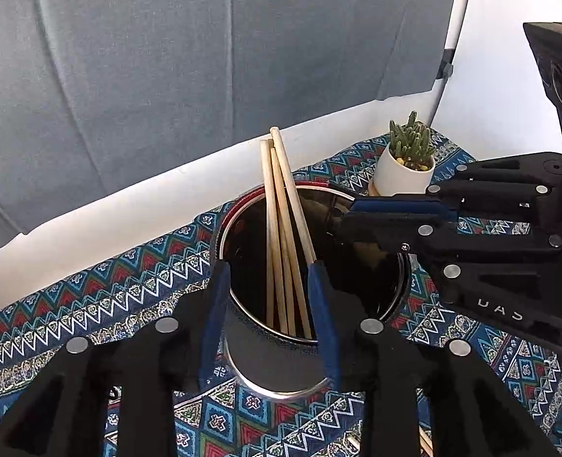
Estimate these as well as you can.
**is pixel (183, 239) further away than 50 cm from cam
A: Yes
B: No**
B: No

**What is the distance between the camera and the chopsticks near (285, 238)?
A: 8.5 cm
B: 1.9 cm
C: 4.0 cm
D: 18.0 cm**
D: 18.0 cm

**Find the depth of the patterned cloth near (38, 331).
A: 23.9 cm
B: 11.4 cm**
A: 23.9 cm

